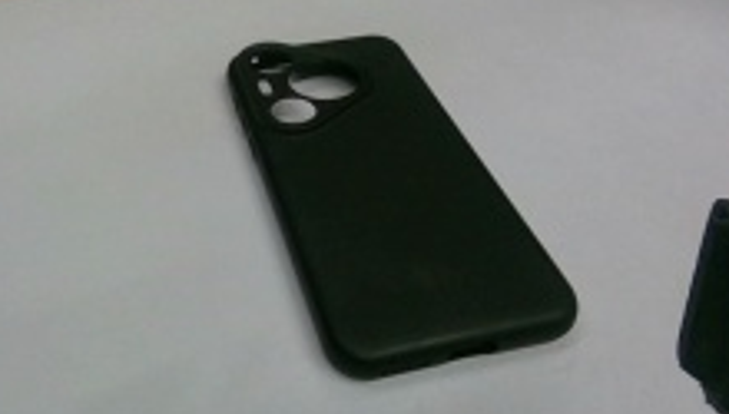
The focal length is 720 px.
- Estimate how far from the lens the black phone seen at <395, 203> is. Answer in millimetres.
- 244 mm
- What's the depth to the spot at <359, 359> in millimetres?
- 201 mm
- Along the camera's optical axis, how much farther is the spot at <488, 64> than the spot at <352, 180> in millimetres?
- 77 mm
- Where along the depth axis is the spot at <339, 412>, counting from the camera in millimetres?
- 196 mm
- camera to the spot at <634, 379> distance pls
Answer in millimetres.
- 214 mm
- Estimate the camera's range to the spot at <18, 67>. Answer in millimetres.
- 297 mm
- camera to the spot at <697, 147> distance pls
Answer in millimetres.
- 295 mm
